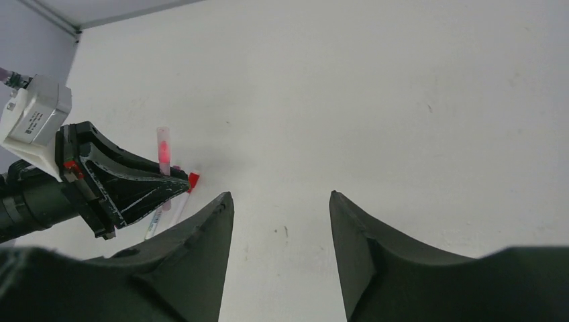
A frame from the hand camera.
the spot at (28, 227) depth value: 25.3 centimetres.
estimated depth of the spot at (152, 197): 31.6 centimetres.
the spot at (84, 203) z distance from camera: 25.7 centimetres.
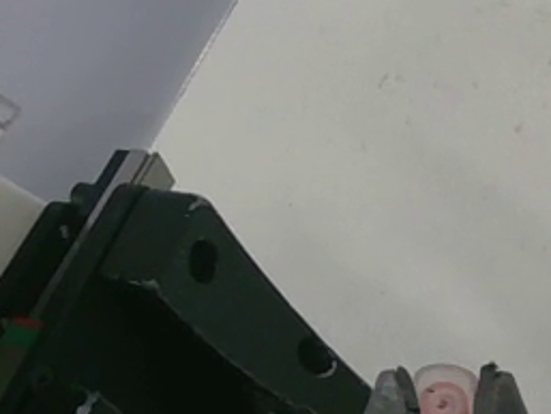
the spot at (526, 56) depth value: 42.2 centimetres.
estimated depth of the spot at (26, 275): 16.8 centimetres.
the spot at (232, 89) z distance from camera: 57.4 centimetres.
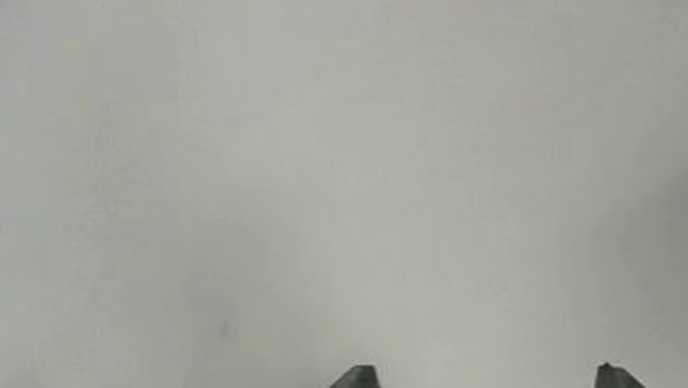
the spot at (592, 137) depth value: 28.7 centimetres.
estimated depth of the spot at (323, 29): 37.1 centimetres.
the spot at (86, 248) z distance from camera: 51.8 centimetres.
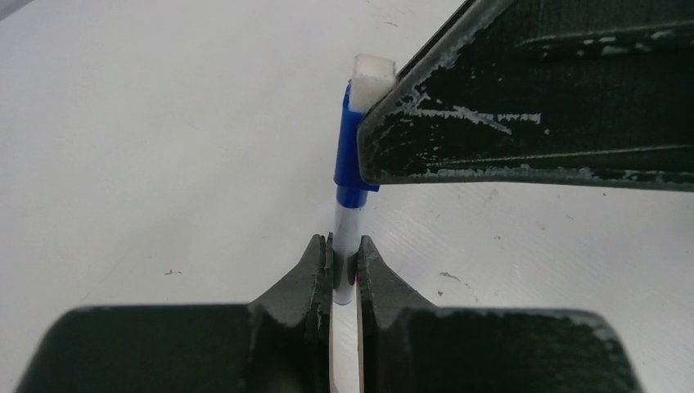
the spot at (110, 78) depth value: 32.1 centimetres.
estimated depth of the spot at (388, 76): 7.7 centimetres.
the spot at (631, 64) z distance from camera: 6.0 centimetres.
